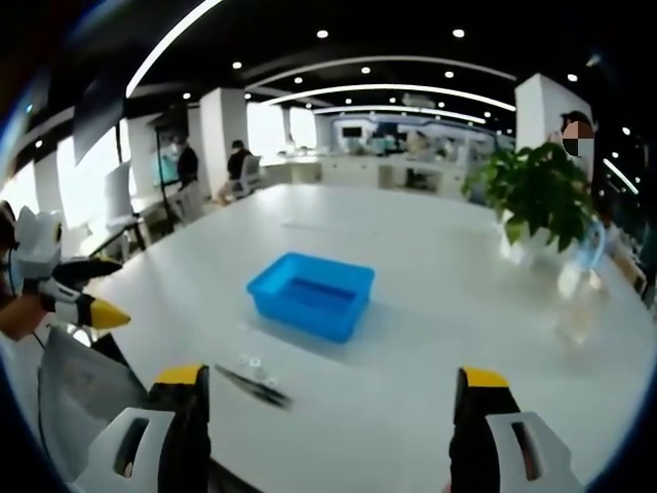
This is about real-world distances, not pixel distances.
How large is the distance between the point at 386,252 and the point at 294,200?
0.553 m

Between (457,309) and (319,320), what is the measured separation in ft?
0.776

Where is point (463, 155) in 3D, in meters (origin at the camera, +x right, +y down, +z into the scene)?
(1.874, -1.513, 2.398)

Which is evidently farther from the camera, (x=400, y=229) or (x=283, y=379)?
(x=400, y=229)

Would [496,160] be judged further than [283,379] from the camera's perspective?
Yes

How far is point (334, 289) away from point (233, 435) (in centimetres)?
28.6

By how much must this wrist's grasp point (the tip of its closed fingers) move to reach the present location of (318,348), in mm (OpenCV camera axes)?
(-21, 56, 155)

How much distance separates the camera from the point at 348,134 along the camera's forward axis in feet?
15.086

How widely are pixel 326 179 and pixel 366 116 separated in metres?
3.460

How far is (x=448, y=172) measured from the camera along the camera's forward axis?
7.207 feet

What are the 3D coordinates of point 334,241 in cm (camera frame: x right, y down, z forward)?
(0.8, -5.2, 55.6)

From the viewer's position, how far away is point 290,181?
10.956 feet

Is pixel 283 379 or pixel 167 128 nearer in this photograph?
pixel 283 379

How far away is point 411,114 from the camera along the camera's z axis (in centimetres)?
422.2

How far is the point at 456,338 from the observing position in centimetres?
27.4

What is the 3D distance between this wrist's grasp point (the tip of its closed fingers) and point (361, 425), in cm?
13.1

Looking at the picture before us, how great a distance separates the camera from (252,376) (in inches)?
9.43

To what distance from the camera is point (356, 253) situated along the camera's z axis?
499 millimetres

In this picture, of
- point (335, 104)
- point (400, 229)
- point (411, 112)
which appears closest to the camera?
point (400, 229)

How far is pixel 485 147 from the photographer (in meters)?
3.790

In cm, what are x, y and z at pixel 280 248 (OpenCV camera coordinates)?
(-12.6, -3.6, 53.6)

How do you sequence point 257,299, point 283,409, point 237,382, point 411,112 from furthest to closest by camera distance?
point 411,112, point 257,299, point 237,382, point 283,409

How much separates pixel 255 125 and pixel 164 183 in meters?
3.553

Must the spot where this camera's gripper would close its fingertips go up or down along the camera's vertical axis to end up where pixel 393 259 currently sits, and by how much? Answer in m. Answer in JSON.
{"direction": "up", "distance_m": 0.069}

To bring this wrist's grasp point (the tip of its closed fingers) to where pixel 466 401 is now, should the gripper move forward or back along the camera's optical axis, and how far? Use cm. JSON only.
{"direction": "back", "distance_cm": 5.7}

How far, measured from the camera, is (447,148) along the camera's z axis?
385.4 cm

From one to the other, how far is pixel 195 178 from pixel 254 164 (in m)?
0.810
